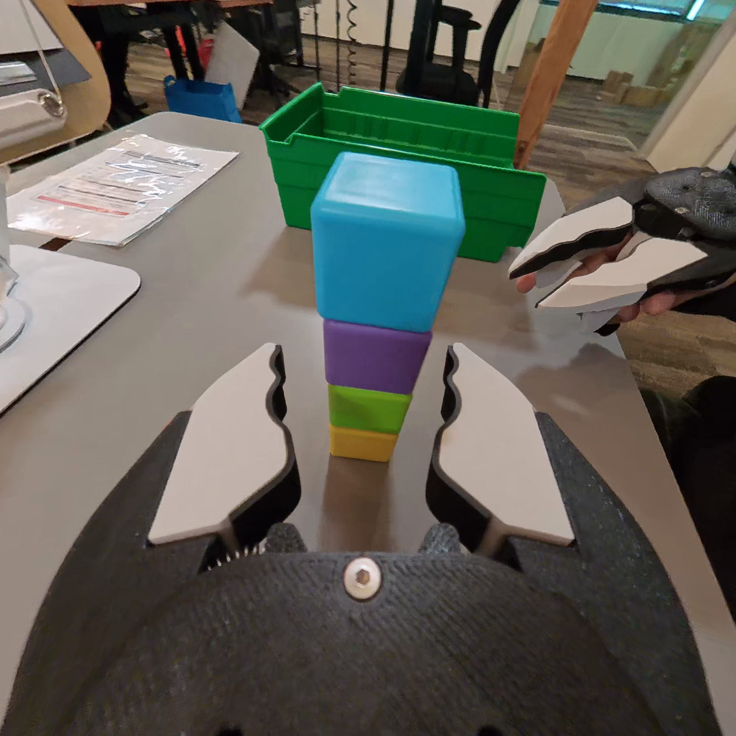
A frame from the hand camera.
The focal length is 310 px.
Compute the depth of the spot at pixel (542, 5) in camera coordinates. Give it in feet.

12.2 feet.

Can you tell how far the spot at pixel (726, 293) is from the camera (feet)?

0.9 feet.

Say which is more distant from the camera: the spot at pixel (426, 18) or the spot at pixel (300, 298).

The spot at pixel (426, 18).

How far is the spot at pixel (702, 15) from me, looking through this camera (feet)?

10.1 feet.

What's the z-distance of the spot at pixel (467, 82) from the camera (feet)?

5.6 feet.

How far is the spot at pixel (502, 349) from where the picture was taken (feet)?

0.9 feet.

